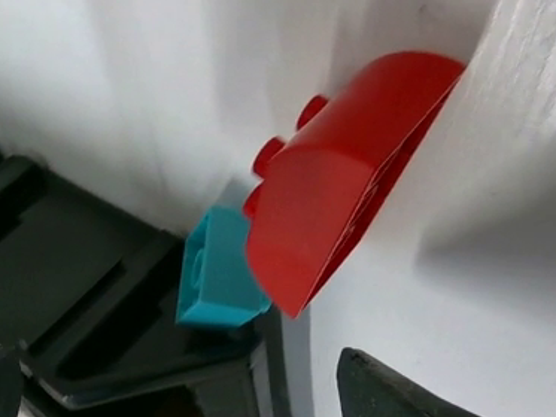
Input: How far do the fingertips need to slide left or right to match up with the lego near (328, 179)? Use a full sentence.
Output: Centering the tool tip on the lego near (328, 179) calls for a sideways translation of 2.8cm right.
